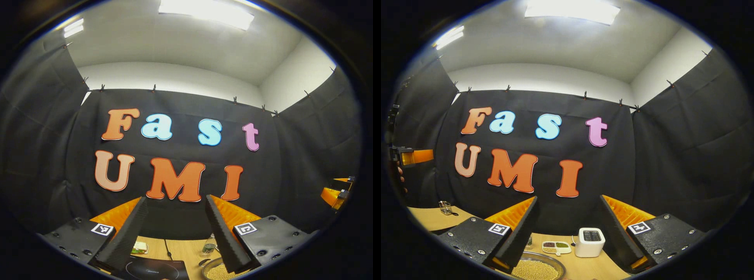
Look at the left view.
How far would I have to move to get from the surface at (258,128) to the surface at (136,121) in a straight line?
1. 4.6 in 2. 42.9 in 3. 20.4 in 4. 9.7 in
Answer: 2.
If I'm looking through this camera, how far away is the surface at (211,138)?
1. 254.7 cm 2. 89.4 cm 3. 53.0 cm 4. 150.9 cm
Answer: 2.
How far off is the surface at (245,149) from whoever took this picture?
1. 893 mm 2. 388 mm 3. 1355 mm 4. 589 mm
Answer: 1.
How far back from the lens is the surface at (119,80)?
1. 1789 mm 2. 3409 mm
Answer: 1.
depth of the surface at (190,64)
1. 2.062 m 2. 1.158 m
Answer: 1.
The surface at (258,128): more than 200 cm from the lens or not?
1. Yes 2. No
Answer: 2.
